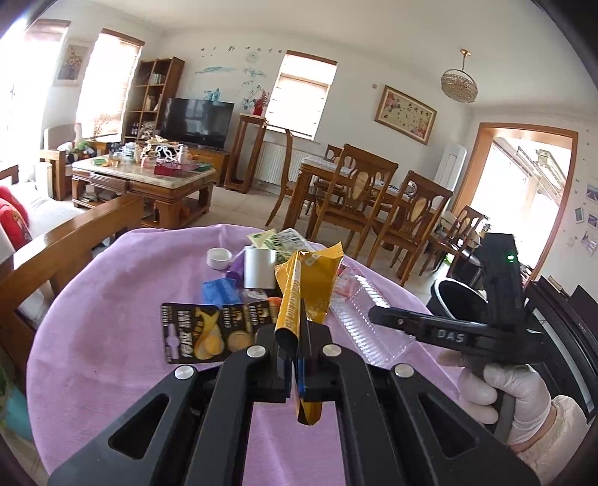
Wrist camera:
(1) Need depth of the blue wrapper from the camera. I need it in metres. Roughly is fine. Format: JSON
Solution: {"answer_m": 0.25}
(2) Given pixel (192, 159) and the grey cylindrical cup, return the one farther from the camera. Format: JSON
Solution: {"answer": "pixel (192, 159)"}
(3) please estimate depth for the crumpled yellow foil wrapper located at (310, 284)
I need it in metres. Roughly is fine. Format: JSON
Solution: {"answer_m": 0.14}
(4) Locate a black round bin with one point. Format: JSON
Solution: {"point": [458, 303]}
